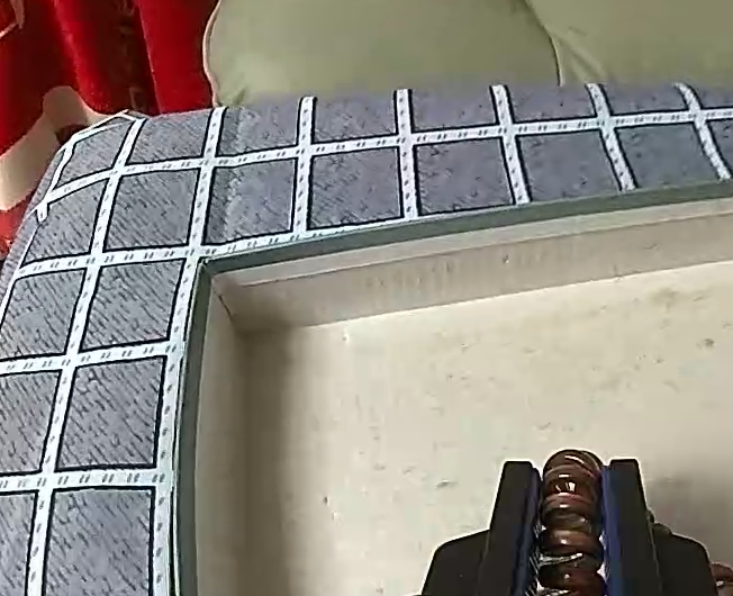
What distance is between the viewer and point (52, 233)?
0.254 metres

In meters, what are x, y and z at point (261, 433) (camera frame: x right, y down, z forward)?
(-0.030, 0.036, 0.187)

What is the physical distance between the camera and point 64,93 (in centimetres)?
65.4

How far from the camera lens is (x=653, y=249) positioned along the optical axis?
0.192m

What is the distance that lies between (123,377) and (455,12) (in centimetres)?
36.5

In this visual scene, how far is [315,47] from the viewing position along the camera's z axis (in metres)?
0.444

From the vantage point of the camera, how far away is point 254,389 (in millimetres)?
195

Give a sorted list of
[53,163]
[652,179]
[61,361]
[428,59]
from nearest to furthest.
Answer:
[61,361], [652,179], [53,163], [428,59]

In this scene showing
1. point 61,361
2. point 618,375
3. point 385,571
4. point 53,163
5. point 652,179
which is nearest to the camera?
point 385,571

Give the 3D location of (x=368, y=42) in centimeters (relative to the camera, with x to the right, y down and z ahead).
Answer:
(-0.6, -16.8, 44.1)

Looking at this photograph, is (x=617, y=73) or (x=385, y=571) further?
(x=617, y=73)

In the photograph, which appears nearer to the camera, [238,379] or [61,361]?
[238,379]

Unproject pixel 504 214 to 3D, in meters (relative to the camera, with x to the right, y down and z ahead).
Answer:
(0.037, -0.023, 0.184)

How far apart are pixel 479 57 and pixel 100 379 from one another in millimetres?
328

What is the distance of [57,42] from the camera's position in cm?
61.4

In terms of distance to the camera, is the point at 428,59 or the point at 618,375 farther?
the point at 428,59

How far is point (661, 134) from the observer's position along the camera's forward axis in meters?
0.246

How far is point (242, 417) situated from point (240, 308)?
0.031m

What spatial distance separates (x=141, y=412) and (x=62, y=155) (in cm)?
16.0

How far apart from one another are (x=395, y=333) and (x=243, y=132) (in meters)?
0.122

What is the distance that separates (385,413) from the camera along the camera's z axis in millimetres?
185

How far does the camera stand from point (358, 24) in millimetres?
452

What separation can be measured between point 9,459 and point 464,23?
0.393 meters
